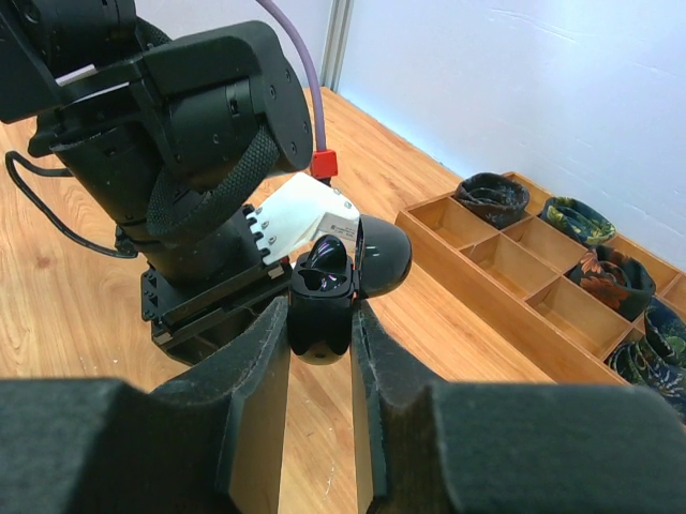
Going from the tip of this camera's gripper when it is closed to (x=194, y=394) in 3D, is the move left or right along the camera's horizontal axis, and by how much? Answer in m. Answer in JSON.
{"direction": "left", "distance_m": 0.016}

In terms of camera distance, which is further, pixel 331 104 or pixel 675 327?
pixel 331 104

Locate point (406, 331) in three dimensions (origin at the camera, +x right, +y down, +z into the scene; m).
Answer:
(0.067, 0.078, 0.421)

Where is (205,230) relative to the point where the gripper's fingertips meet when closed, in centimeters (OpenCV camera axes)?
(-6.0, -3.1, 5.7)

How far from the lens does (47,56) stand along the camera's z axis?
0.545 ft

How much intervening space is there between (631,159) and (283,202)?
49.3cm

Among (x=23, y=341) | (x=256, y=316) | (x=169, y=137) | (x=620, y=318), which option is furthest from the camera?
(x=620, y=318)

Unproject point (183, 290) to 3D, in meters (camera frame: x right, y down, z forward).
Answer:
(-0.097, 0.023, 0.259)

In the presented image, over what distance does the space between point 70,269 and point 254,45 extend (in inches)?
13.14

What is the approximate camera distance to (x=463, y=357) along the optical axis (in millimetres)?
410

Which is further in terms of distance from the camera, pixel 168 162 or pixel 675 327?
pixel 675 327

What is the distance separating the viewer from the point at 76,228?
439 millimetres

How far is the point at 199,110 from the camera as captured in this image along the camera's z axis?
18.2 centimetres

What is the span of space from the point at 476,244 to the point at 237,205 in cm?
34.7

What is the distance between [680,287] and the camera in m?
0.514

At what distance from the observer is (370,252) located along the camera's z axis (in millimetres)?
126

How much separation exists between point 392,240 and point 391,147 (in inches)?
25.35

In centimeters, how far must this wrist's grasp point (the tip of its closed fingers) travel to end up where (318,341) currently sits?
2.5

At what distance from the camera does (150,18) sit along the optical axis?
2.146 ft

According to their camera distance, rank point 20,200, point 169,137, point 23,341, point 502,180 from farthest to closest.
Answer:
point 502,180, point 20,200, point 23,341, point 169,137

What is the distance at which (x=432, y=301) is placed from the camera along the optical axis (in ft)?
1.515

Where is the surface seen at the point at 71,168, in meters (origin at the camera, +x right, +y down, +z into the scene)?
(-0.129, -0.041, 0.199)

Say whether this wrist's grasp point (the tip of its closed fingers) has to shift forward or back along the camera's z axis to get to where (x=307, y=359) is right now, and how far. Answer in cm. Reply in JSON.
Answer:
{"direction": "back", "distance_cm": 1.8}

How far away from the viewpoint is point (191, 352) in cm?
28.9

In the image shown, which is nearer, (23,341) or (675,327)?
(23,341)

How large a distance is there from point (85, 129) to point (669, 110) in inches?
23.61

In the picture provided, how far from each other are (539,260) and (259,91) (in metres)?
0.408
